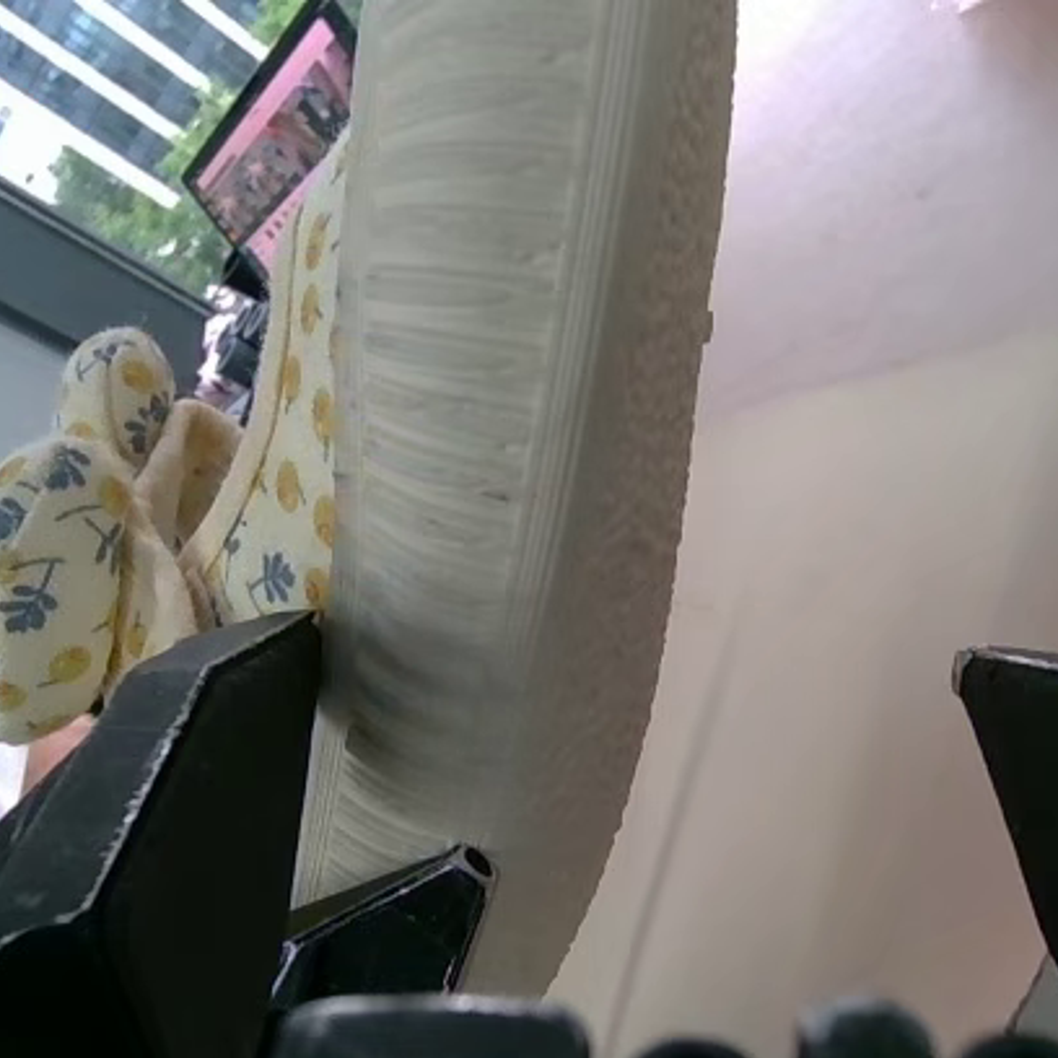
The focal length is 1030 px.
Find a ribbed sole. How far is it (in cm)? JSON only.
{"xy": [509, 392], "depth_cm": 8.9}
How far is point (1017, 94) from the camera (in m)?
0.322
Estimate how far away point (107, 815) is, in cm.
6.2
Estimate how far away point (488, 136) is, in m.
0.086
